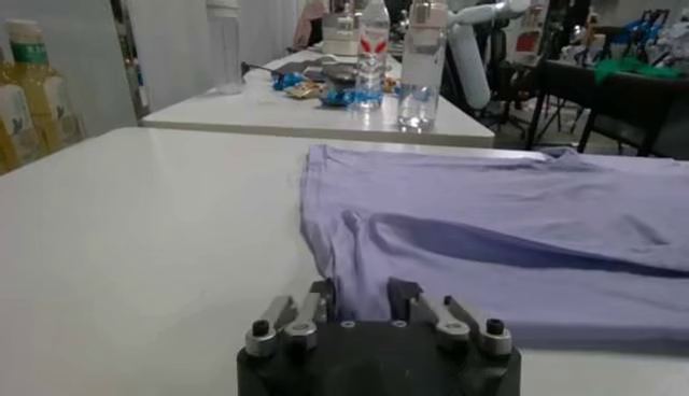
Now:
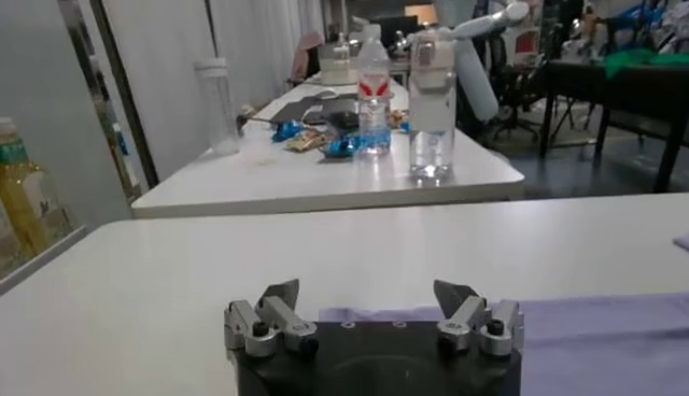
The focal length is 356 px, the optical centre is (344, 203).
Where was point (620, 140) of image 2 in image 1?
[601, 147]
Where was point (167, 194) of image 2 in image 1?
[174, 114]
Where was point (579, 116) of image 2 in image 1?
[567, 120]
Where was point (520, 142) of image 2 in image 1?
[508, 136]
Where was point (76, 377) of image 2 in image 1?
[112, 212]
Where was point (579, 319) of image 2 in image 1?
[510, 215]
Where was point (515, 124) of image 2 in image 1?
[505, 119]
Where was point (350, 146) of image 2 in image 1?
[346, 97]
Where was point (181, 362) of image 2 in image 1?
[196, 212]
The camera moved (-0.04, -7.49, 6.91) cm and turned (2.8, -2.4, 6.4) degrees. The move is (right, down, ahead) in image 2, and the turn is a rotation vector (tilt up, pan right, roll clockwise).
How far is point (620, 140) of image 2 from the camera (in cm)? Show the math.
Match in image 1: (601, 147)
Lens distortion: small
Corrected for the turn = (601, 147) rotated by (-2.8, 2.4, -6.4) degrees = (615, 133)
Disparity in y = 133 − 140 = -7 px, too small to triangulate
Depth ≈ 315.5 cm
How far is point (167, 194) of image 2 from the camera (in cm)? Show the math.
Match in image 1: (174, 114)
Lens distortion: small
Corrected for the turn = (174, 114) rotated by (-2.8, 2.4, -6.4) degrees = (186, 152)
Disparity in y = 152 − 194 = -42 px
Pixels from centre = 152 − 203 = -51 px
Depth = (focal length × move down − pixels from centre × move ahead) / disparity = (356 × (-7.49) − (-51) × 6.91) / (-42) = (-2666.44 − (-352.41)) / (-42) = -2314.03 / (-42) = 55.1 cm
